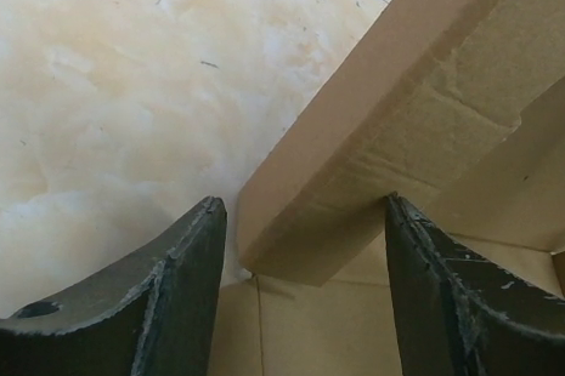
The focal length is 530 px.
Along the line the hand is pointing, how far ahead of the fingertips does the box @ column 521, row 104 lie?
That'd be 1.3 centimeters.
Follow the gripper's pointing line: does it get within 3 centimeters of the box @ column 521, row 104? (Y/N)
N.
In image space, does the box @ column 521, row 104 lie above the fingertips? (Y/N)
Y.
